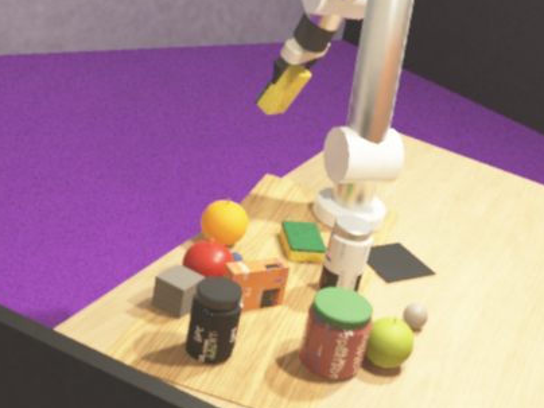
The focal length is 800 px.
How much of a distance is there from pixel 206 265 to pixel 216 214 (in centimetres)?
15.0

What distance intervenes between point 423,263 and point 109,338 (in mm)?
581

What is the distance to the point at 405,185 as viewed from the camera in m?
1.716

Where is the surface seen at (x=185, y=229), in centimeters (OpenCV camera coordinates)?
(-29.9, 9.0, 286.6)

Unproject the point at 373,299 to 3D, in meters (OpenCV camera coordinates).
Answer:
(0.162, 0.154, 1.279)

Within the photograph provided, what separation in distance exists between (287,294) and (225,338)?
22.0 cm

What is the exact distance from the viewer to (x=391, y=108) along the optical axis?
4.619 ft

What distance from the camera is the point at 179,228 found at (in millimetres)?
2868

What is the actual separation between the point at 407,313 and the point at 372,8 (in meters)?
0.517

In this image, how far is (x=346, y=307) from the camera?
106.1 cm

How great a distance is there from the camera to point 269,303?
47.30 inches

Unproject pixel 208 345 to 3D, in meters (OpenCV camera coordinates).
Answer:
(-0.081, 0.181, 1.045)

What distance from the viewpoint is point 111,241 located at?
271.0 centimetres

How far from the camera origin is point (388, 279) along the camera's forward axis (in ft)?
4.377

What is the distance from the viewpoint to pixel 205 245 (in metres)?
1.197

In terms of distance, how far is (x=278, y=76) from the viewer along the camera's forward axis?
1681mm
